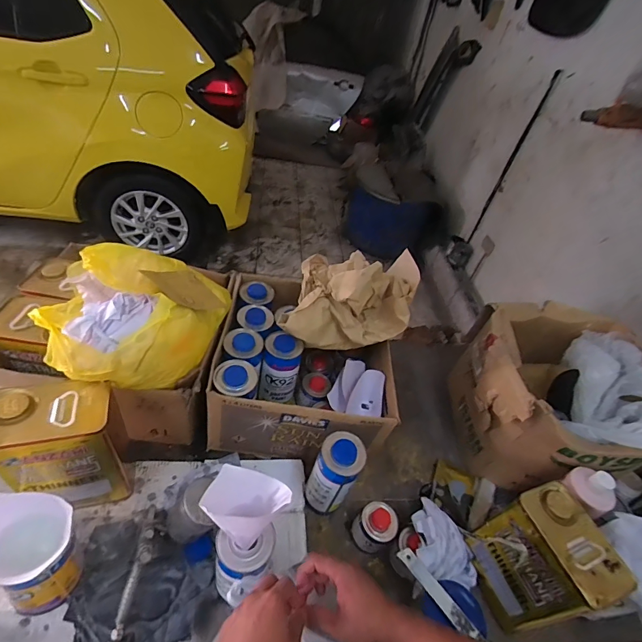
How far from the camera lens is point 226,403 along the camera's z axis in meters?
0.699

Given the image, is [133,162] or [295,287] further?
[133,162]

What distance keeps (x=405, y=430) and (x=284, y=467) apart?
35.6 centimetres

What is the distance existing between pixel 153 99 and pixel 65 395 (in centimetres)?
163.1

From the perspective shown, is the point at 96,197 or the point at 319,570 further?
the point at 96,197

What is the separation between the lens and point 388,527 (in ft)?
2.374

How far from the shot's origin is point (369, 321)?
87.6cm

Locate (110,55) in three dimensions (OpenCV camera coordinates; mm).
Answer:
(-887, -1118, 1596)

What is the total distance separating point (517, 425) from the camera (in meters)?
0.773

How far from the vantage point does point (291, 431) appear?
0.766m

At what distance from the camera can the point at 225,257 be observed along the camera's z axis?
238.5 cm

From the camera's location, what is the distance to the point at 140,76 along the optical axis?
65.69 inches

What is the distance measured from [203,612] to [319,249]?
231.2 cm

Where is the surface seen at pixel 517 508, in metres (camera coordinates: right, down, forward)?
(0.335, 0.318, 0.645)

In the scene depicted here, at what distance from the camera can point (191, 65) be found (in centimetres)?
203.5

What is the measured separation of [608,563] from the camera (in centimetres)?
58.3

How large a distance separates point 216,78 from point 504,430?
1897mm

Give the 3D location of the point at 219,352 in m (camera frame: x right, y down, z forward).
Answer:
(-0.209, 0.065, 0.781)

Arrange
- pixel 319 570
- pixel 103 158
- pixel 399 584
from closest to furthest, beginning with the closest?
pixel 319 570 → pixel 399 584 → pixel 103 158

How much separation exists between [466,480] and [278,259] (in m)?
2.063

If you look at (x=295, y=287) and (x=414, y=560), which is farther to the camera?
(x=295, y=287)

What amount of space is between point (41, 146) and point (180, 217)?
2.200 ft

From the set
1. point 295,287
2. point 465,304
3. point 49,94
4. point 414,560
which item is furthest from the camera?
point 465,304
